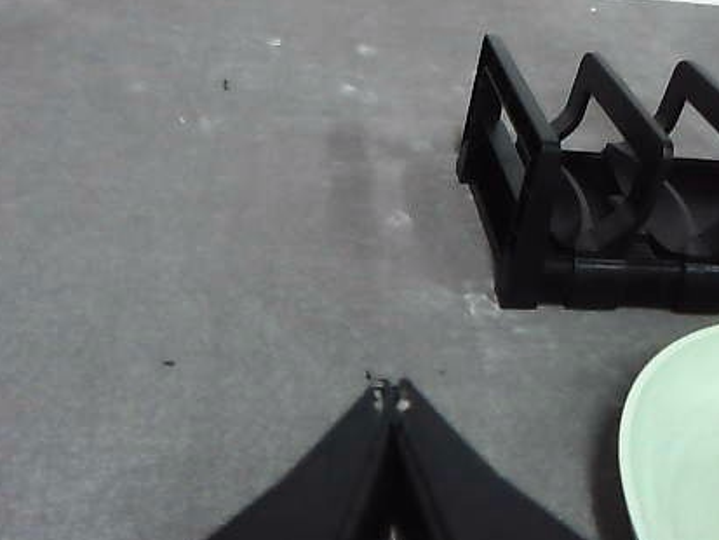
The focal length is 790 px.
Camera-wise, the point at 86,44 or the point at 0,459, which is closer?
point at 0,459
Compute the depth of the point at 190,509 in camera coordinates. Answer in inches. Just the number.
9.6
Which of these is closer to the viewer: the point at 87,391 or the point at 91,103?
point at 87,391
If I'm looking through this camera, how far away is the point at 11,305, in inches? Just the number.
12.1
The point at 441,351 is how far from the camera, in inches? Just the number.
12.3
